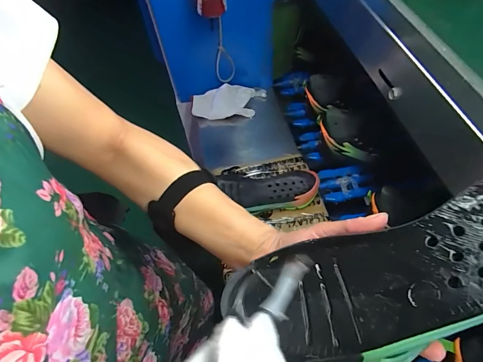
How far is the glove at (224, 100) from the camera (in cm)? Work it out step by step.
Edges: (191, 103), (264, 98)
True span ≈ 20.6 cm
Apparent span = √((264 − 191)² + (103 − 98)²) = 73 px
Focal length ≈ 320 px
Distance from the camera = focal length × true span / apparent span = 320 × 20.6 / 73 = 90.3 cm
